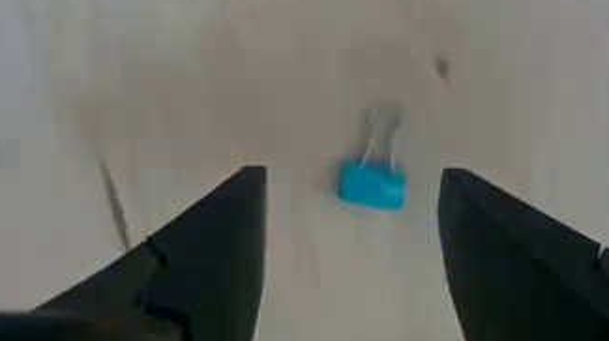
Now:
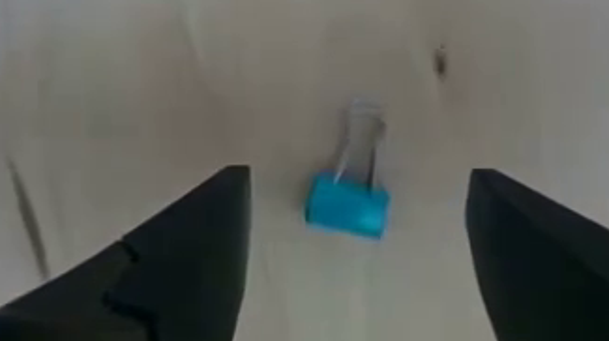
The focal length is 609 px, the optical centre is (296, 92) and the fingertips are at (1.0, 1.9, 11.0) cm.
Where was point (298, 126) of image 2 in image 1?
[327, 124]
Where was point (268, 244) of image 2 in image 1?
[306, 219]
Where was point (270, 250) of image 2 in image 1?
[307, 224]
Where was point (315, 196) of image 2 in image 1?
[345, 178]
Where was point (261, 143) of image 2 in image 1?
[296, 137]
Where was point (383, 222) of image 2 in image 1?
[401, 198]
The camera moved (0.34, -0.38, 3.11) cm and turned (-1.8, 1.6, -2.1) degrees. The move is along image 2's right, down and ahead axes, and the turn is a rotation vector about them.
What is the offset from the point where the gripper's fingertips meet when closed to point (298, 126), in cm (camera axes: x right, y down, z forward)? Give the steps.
Same point in image 1: (327, 124)
Lens distortion: small
Without the rotation = (327, 124) rotated by (1.8, -1.6, 2.1) degrees = (309, 106)
Parallax in y = 106 - 126 = -20 px
Pixels from centre = 106 - 92 = 14 px
Depth = (focal length * move down - pixels from centre * move ahead) / parallax = (609 * (-0.38) - 14 * 3.11) / (-20) = (-231.42 - 43.54) / (-20) = -274.96 / (-20) = 13.7 cm
Right of the camera = (x - centre x) * depth / focal length = (298 - 296) * 13.7 / 609 = 0.0 cm
Down from the camera = (y - centre y) * depth / focal length = (126 - 92) * 13.7 / 609 = 0.8 cm
From the fingertips = (right, down, depth) - fingertips = (0.0, 0.8, 13.7) - (1.0, 1.9, 11.0) = (-1.0, -1.1, 2.7) cm
Between the fingers? no
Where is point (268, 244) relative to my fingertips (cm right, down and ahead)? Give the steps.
Same point in image 1: (306, 219)
Lens distortion: small
Without the rotation = (306, 219) rotated by (1.8, -1.6, 2.1) degrees = (285, 199)
Parallax in y = 199 - 244 = -45 px
Pixels from centre = 199 - 92 = 107 px
Depth = (focal length * move down - pixels from centre * move ahead) / parallax = (609 * (-0.38) - 107 * 3.11) / (-45) = (-231.42 - 332.77) / (-45) = -564.19 / (-45) = 12.5 cm
Right of the camera = (x - centre x) * depth / focal length = (268 - 296) * 12.5 / 609 = -0.6 cm
Down from the camera = (y - centre y) * depth / focal length = (244 - 92) * 12.5 / 609 = 3.1 cm
From the fingertips = (right, down, depth) - fingertips = (-0.6, 3.1, 12.5) - (1.0, 1.9, 11.0) = (-1.6, 1.2, 1.5) cm
Between the fingers? maybe
